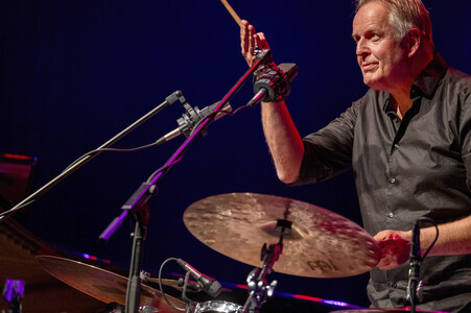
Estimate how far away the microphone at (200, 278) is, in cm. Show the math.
Opposite edges: (176, 261), (221, 291)
Actual span across the line of sight ≈ 13.0 cm
Apparent span = √((221 − 176)² + (291 − 261)²) = 54 px
Focal length ≈ 2620 px
Depth = focal length × actual span / apparent span = 2620 × 13.0 / 54 = 630.7 cm
